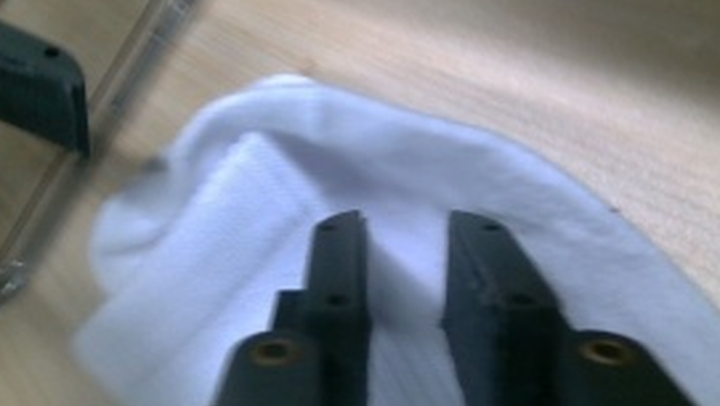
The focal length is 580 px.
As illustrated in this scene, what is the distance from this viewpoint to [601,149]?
109 mm

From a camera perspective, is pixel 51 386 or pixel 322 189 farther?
pixel 51 386

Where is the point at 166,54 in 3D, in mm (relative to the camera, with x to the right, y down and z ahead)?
(-63, -48, 187)

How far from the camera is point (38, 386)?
16.8 cm

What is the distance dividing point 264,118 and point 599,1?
2.98 inches

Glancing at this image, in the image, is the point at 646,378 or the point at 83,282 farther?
the point at 83,282

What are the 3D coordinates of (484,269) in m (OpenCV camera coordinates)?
(0.017, 0.009, 0.079)

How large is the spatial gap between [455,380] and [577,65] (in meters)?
0.068

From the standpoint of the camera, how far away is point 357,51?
0.483 feet

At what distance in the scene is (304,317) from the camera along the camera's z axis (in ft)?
0.236

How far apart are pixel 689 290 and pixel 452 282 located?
1.55 inches

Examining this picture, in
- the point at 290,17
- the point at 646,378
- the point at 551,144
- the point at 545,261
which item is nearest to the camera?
the point at 646,378

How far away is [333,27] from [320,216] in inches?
2.41

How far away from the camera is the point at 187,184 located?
0.515 ft

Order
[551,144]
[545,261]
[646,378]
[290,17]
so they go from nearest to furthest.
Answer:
[646,378]
[545,261]
[551,144]
[290,17]

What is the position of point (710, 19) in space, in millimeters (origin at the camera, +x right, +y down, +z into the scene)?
(64, -33, 107)

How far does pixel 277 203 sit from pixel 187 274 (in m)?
0.039

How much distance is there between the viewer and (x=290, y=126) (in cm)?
12.6

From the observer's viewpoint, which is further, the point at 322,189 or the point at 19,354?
the point at 19,354

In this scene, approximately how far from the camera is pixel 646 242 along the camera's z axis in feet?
0.328

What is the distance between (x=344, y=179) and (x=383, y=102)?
31mm

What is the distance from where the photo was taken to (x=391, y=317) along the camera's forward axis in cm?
10.0

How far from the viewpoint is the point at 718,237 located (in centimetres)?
9.5
